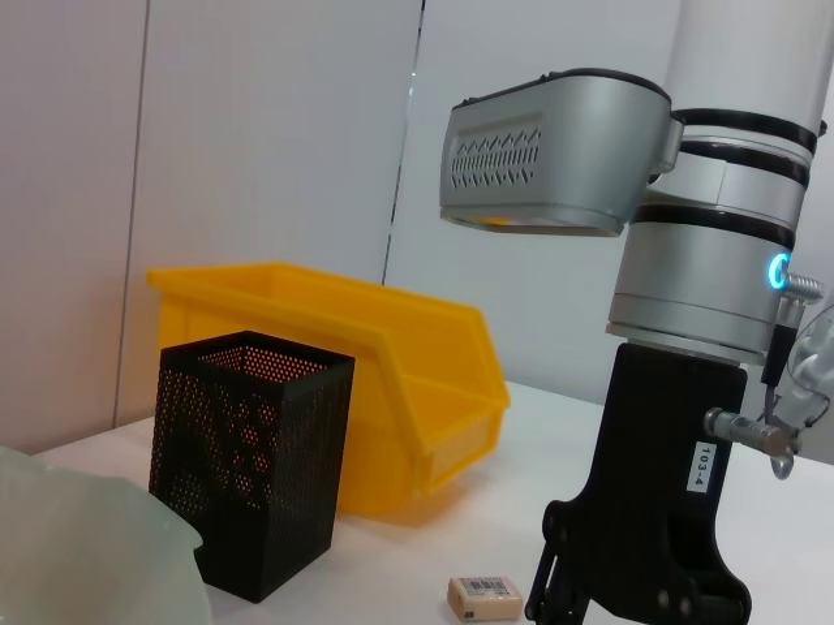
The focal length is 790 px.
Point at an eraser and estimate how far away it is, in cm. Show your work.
Location: (476, 598)
Edge pixels: (448, 600), (520, 597)
Apparent size = sqrt((520 - 448)^2 + (600 - 597)^2) = 72 px
True size: about 3.6 cm
Depth = focal length * true size / apparent size = 790 * 3.6 / 72 = 39.5 cm
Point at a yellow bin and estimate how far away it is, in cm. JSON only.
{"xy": [430, 400], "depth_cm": 57.9}
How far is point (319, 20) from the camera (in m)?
0.712
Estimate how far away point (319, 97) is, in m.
0.737
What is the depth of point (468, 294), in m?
0.904
